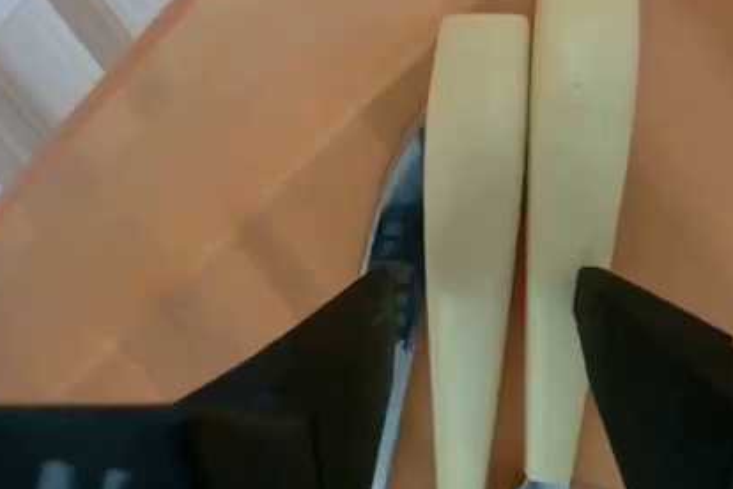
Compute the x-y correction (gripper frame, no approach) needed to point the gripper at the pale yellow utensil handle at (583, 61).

Right 1.5 cm / up 4.2 cm.

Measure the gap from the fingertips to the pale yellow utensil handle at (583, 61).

About 4.5 cm.

